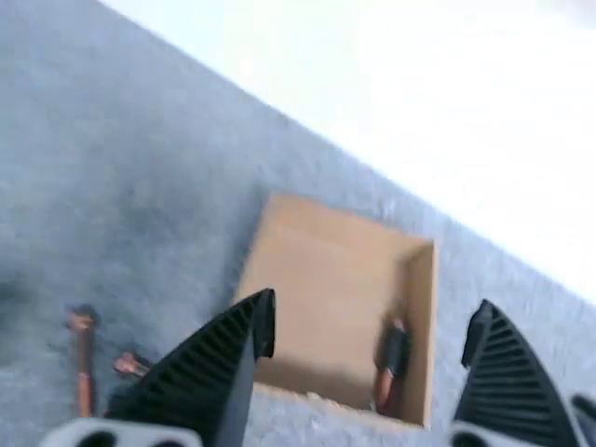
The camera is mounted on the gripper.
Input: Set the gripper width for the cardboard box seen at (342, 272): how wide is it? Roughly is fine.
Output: about 0.17 m
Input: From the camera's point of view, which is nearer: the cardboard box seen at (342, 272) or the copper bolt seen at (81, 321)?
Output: the copper bolt
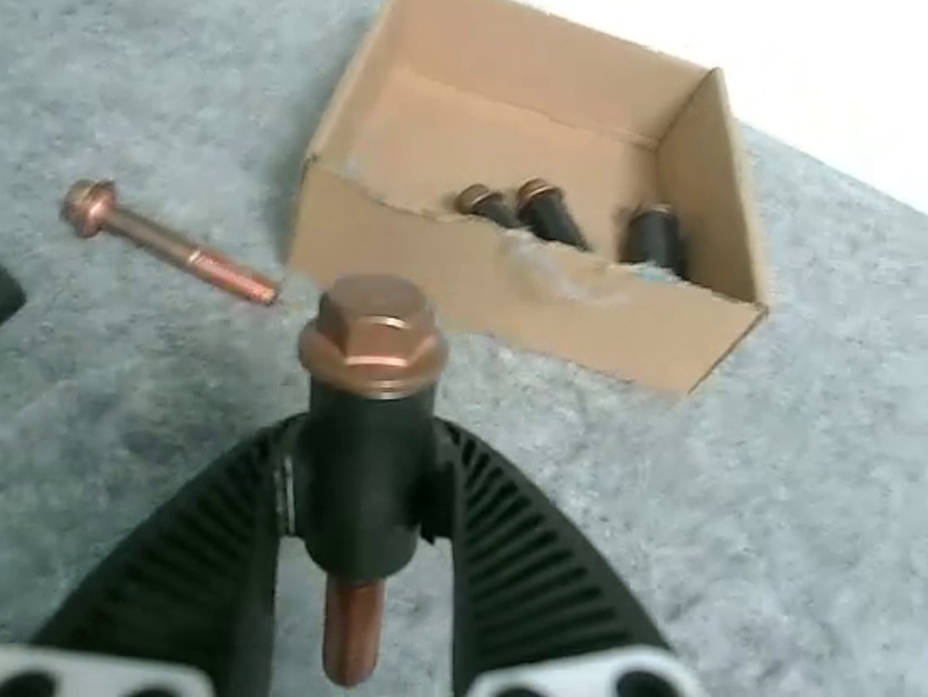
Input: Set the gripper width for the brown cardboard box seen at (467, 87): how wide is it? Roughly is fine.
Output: about 0.15 m
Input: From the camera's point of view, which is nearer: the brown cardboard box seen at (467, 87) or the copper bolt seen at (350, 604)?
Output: the copper bolt
